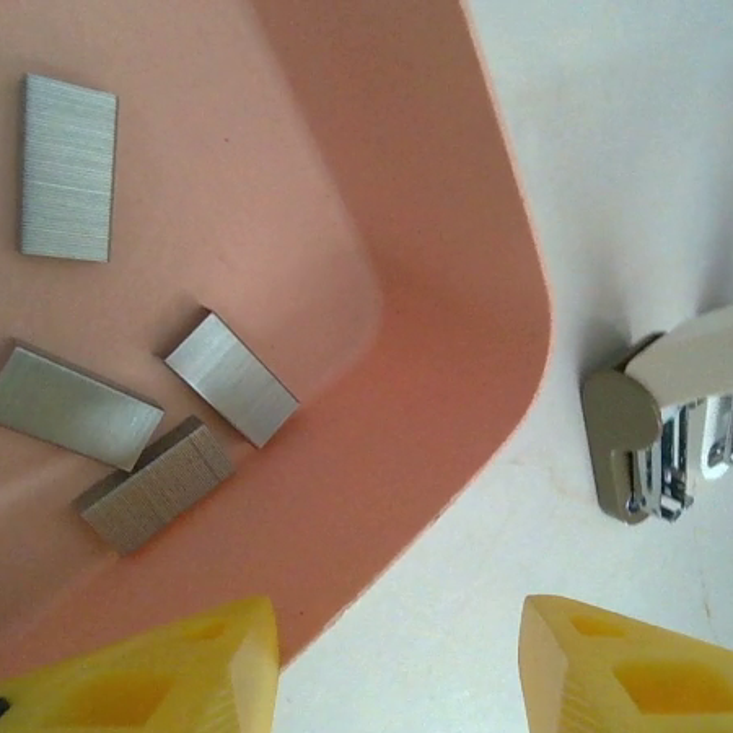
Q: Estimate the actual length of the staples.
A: approx. 3cm
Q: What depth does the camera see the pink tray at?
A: approx. 11cm
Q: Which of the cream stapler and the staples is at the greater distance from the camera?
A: the cream stapler
